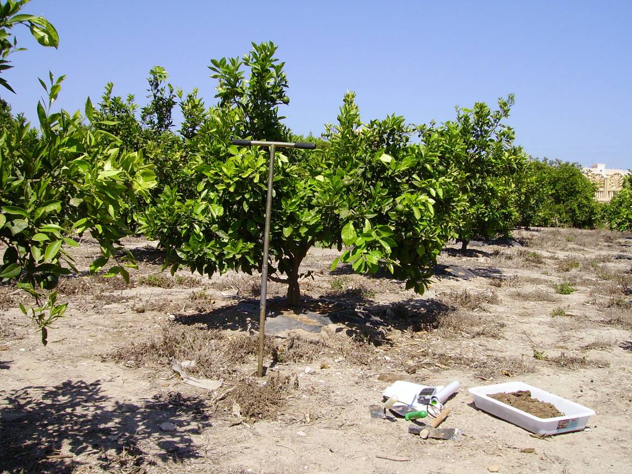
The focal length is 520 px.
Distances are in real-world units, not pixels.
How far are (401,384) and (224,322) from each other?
10.7ft

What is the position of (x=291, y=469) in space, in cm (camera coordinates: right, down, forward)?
(-19, 179, 402)

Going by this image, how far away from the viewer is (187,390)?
214 inches

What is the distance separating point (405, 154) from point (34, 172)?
5380 millimetres

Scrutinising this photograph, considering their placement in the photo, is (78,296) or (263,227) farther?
(78,296)

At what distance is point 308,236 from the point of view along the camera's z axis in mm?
7324

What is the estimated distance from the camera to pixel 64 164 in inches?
108

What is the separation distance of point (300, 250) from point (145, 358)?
9.19 feet

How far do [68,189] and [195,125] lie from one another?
8507mm

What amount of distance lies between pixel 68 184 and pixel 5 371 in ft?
13.1

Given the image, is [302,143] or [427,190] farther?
[427,190]

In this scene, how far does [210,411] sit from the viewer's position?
495 cm

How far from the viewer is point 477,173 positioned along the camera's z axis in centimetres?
1208

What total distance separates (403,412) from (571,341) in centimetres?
398

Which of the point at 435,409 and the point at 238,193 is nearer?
the point at 435,409

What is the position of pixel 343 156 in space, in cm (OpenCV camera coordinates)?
(39, -113, 738)

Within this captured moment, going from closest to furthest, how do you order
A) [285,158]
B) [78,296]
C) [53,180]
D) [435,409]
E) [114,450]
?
[53,180] → [114,450] → [435,409] → [285,158] → [78,296]

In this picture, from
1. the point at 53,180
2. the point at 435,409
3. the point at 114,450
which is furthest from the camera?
the point at 435,409

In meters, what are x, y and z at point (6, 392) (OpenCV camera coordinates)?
(-3.04, 1.53, 5.12)

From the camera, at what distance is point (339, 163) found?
7.50 metres

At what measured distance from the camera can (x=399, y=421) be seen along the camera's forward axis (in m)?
4.96

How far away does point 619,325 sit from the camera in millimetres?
8688

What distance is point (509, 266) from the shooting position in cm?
1523
